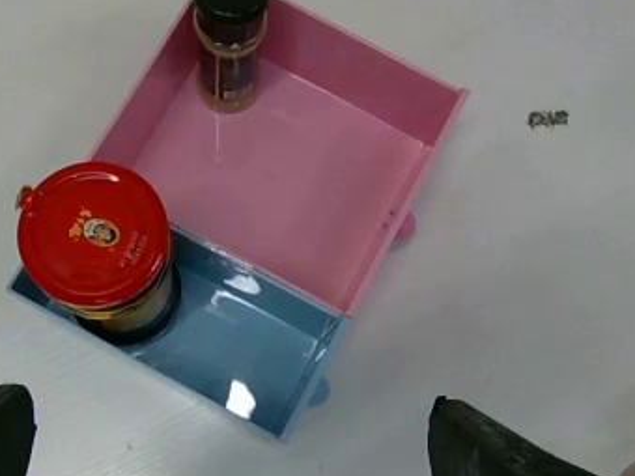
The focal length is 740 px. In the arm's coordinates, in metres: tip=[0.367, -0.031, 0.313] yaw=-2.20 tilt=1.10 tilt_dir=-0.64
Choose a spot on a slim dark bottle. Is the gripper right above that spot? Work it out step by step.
Slim dark bottle: at (230, 21)
Spot straight below the gripper: (231, 461)
Gap right in the image: about -0.004 m
Gap up in the image: about 0.217 m
Image right, in the arm's axes = (cos(yaw), sin(yaw)) = (cos(-2.20), sin(-2.20)) = (-0.589, -0.808)
Image up, in the arm's axes = (-sin(yaw), cos(yaw)) = (0.808, -0.589)
Move = gap right * image right + gap up * image up = -0.004 * (-0.589, -0.808) + 0.217 * (0.808, -0.589) = (0.178, -0.125) m
Goal = tip + move = (0.367, -0.031) + (0.178, -0.125) = (0.545, -0.156) m
Length of the move = sqrt(0.178^2 + (-0.125)^2) = 0.218 m
Lined up (within 0.02 m)? 0.218 >= 0.02, so no
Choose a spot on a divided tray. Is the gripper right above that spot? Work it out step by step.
Divided tray: at (387, 189)
Spot straight below the gripper: (231, 461)
Gap right in the image: about 0.096 m
Gap up in the image: about 0.172 m
Image right, in the arm's axes = (cos(yaw), sin(yaw)) = (cos(-2.20), sin(-2.20)) = (-0.589, -0.808)
Image up, in the arm's axes = (-sin(yaw), cos(yaw)) = (0.808, -0.589)
Move = gap right * image right + gap up * image up = 0.096 * (-0.589, -0.808) + 0.172 * (0.808, -0.589) = (0.082, -0.179) m
Goal = tip + move = (0.367, -0.031) + (0.082, -0.179) = (0.449, -0.210) m
Length of the move = sqrt(0.082^2 + (-0.179)^2) = 0.197 m
Lined up (within 0.02 m)? 0.197 >= 0.02, so no
